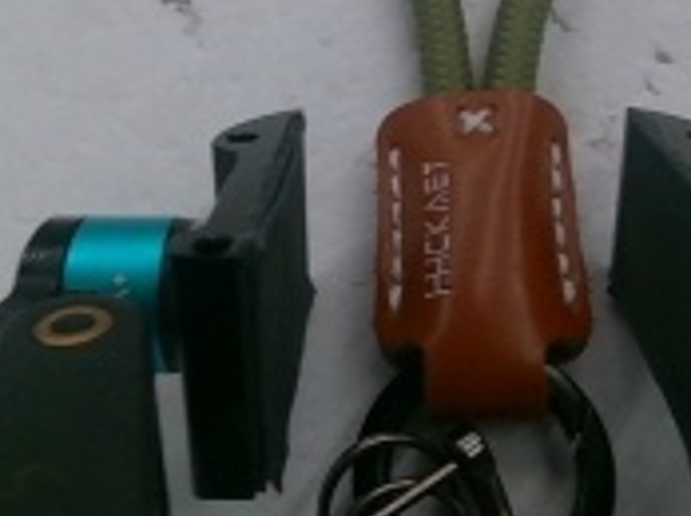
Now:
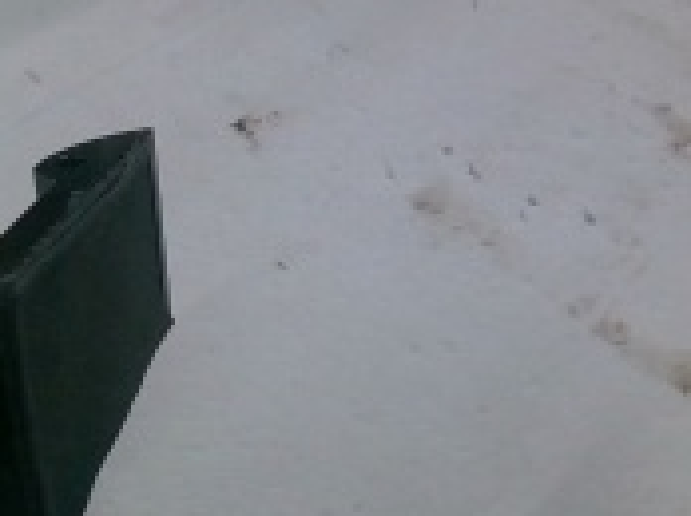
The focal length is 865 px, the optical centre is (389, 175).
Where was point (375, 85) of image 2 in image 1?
out of view
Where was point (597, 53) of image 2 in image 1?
out of view
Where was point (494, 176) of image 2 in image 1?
[593, 21]
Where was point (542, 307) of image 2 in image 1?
out of view
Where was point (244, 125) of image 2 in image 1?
out of view
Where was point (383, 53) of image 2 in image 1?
out of view
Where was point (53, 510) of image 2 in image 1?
on the gripper
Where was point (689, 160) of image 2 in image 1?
out of view
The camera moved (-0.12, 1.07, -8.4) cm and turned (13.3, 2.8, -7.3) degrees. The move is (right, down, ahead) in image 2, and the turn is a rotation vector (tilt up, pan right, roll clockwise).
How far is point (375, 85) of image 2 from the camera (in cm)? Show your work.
Match in image 1: out of view, so can't triangulate
Depth ≈ 23.5 cm
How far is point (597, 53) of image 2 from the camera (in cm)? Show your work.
Match in image 1: out of view, so can't triangulate
Depth ≈ 25.6 cm
